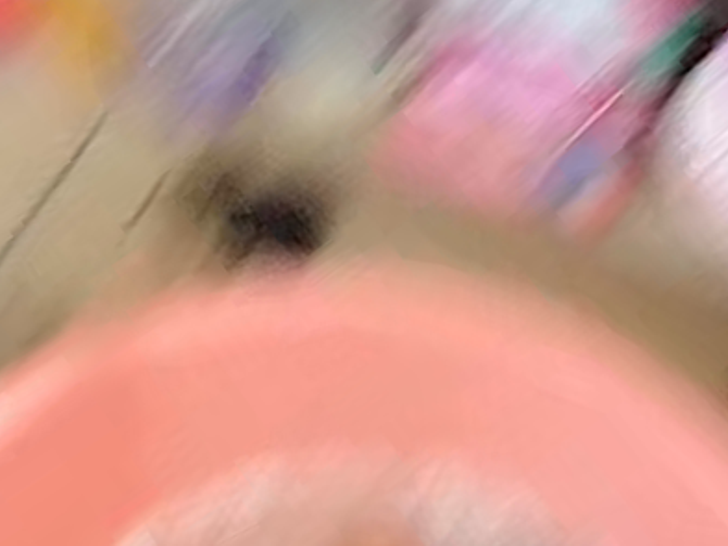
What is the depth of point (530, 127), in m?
0.77
